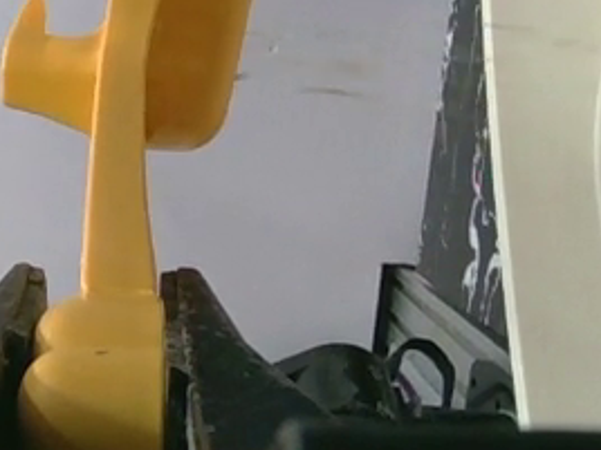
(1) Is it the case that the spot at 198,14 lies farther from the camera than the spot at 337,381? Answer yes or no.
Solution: no
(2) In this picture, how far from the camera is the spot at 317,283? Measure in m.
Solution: Somewhere near 0.845 m.
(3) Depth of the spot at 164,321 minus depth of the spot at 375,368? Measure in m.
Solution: Roughly -0.421 m.
